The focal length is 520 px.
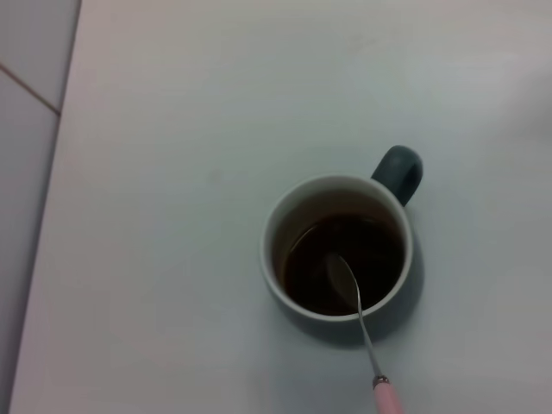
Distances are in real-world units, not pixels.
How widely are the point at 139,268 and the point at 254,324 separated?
0.324 feet

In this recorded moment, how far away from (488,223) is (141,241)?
0.801 ft

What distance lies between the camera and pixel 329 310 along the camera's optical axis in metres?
0.333

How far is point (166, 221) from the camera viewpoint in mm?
396

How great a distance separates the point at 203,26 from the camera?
44.8 centimetres

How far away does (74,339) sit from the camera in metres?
0.383

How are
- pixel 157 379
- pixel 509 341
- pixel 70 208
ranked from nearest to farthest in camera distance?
pixel 509 341 < pixel 157 379 < pixel 70 208

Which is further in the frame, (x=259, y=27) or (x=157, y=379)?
(x=259, y=27)

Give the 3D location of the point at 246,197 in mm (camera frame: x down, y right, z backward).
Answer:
(-9, -18, -387)

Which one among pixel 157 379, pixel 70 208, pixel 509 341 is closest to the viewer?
pixel 509 341

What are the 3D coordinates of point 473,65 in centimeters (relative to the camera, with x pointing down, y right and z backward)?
(-10.2, 14.4, -37.6)

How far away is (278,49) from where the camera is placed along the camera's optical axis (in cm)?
42.2

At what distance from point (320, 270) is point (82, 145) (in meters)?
0.230

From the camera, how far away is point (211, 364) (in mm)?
353

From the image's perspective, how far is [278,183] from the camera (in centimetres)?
38.4

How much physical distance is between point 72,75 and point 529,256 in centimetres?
38.8

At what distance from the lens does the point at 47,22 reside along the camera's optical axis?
444 mm

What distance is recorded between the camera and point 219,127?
0.412 metres

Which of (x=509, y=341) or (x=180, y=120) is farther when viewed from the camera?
(x=180, y=120)

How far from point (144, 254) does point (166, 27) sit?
7.94 inches

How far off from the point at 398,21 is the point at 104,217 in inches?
10.66

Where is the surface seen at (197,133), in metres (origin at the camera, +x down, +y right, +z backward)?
(-0.060, -0.057, -0.415)

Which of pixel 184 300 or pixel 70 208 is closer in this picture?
pixel 184 300
